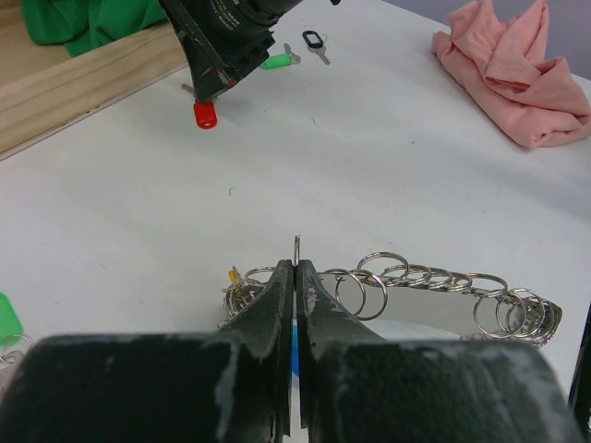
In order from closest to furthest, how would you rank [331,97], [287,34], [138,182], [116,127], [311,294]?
[311,294], [138,182], [116,127], [331,97], [287,34]

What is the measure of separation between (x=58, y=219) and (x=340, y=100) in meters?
0.32

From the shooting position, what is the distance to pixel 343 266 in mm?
295

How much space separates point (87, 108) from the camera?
0.37m

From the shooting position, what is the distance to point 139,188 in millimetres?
324

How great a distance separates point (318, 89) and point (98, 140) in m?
0.25

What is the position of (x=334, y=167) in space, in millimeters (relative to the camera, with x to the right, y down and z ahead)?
(34, -54, 363)

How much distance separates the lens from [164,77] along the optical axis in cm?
43.0

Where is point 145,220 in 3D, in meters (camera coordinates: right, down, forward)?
(-0.132, -0.001, 0.304)

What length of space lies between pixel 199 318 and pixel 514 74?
43.4 centimetres

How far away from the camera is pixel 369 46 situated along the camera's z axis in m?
0.52

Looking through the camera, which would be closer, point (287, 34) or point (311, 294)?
point (311, 294)

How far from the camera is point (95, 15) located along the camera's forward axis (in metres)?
0.41

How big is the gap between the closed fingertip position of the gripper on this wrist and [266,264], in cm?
14.4

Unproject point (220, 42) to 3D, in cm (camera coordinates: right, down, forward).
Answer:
(-6.8, -15.0, 30.1)

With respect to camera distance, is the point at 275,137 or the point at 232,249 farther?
the point at 275,137

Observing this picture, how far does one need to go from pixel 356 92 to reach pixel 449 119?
4.58 inches

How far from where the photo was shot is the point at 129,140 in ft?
1.18

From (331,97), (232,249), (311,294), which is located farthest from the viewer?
(331,97)

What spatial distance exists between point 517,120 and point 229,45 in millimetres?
326

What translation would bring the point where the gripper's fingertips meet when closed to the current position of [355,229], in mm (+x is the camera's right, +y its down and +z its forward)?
(50, -12, 170)

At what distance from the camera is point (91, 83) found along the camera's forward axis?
14.22 inches

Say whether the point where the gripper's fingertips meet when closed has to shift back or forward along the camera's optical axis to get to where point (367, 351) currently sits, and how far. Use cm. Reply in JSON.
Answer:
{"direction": "back", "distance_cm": 11.6}

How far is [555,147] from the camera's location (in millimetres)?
418

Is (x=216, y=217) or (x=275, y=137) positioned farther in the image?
(x=275, y=137)

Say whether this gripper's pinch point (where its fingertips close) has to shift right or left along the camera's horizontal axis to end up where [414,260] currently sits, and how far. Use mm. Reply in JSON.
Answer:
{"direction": "right", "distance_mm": 98}

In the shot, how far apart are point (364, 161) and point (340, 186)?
4.7 centimetres
